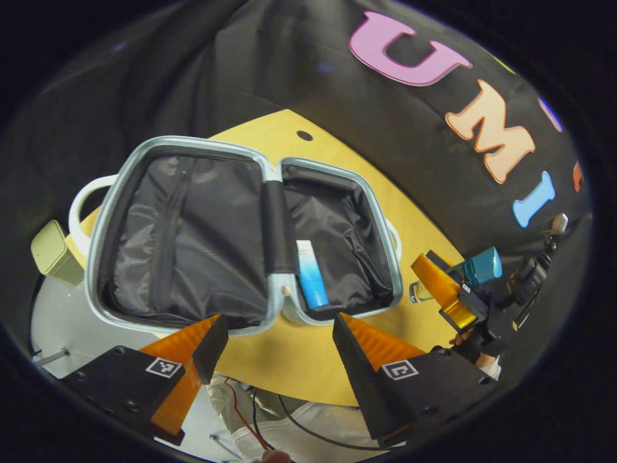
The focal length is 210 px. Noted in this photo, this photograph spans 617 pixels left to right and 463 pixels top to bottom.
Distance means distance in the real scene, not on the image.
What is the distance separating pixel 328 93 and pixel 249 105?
1.069 ft

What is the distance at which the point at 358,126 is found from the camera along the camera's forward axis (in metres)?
0.587

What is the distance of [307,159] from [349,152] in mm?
352

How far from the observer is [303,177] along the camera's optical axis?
378 mm

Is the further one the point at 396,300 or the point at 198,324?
the point at 396,300

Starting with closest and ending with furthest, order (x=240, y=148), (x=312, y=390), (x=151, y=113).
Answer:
(x=312, y=390), (x=240, y=148), (x=151, y=113)

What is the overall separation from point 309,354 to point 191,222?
0.274 meters

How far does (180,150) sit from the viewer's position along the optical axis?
10.25 inches

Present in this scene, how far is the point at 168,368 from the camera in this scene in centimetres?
5.0

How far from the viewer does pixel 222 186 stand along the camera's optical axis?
27.9 cm

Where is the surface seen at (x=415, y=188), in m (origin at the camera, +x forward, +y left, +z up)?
(0.654, -0.388, 0.175)

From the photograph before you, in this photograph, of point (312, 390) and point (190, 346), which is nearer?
point (190, 346)

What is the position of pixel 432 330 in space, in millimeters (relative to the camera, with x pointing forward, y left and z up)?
(434, -359, -306)

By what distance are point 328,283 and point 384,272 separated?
0.116 m

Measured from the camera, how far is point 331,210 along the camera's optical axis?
409 millimetres

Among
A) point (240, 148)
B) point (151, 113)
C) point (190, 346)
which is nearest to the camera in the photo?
point (190, 346)

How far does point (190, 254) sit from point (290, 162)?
9.62 inches

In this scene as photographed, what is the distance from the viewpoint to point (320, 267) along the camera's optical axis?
334mm

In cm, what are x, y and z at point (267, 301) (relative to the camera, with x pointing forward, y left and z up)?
(22.6, 4.7, -9.5)

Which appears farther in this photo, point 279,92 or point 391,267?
point 279,92

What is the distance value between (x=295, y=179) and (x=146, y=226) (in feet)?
0.887

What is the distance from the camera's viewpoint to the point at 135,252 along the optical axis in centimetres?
17.5

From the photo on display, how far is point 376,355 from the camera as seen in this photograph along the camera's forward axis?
8.3 centimetres
